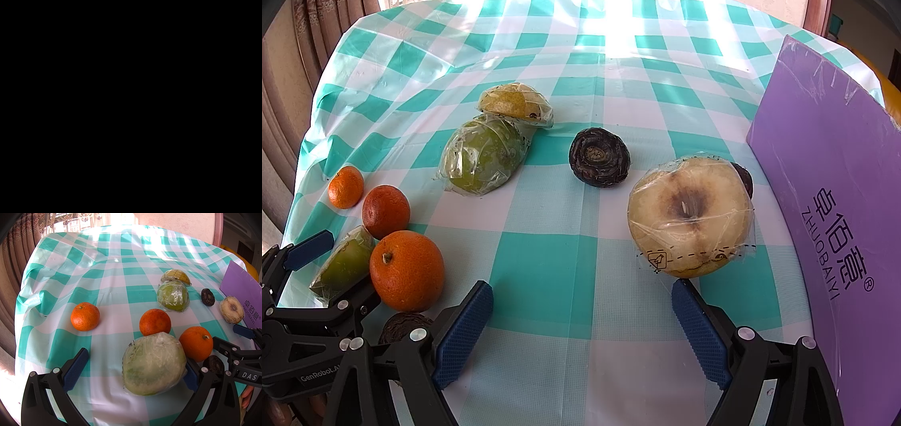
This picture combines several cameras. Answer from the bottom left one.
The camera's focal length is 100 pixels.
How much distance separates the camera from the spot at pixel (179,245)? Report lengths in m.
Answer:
The spot at pixel (179,245) appears at a camera distance of 0.415 m.
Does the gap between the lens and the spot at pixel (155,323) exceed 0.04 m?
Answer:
yes
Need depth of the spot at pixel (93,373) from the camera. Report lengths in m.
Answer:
Looking through the camera, the spot at pixel (93,373) is about 0.098 m away.
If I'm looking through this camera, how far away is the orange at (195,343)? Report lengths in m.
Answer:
The distance between the camera and the orange at (195,343) comes out to 0.085 m.
